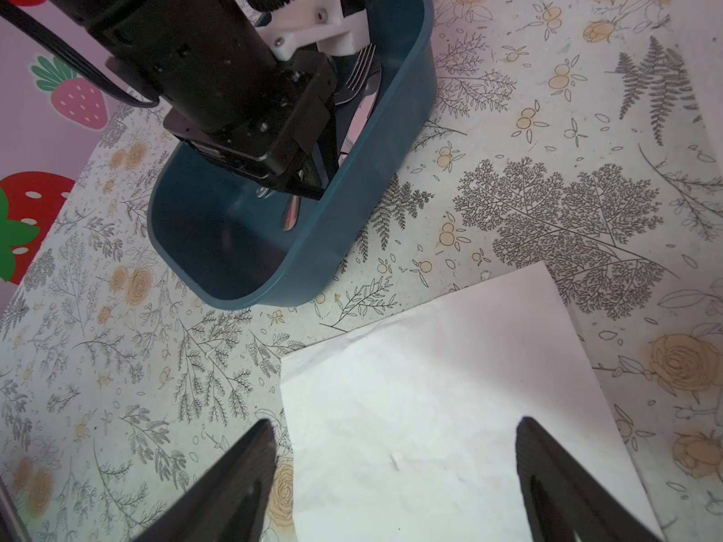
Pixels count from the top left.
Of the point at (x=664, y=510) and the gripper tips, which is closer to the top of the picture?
The gripper tips.
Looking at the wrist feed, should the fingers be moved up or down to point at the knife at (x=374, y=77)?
up
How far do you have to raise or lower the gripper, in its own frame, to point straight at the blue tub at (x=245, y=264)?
34mm down.
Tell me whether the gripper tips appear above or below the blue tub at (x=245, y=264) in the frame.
Below.
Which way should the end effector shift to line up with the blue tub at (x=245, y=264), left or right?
left
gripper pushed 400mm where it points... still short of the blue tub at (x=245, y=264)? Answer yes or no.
No.
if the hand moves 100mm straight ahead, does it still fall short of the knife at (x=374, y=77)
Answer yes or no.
Yes.
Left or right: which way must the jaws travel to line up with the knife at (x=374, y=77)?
left
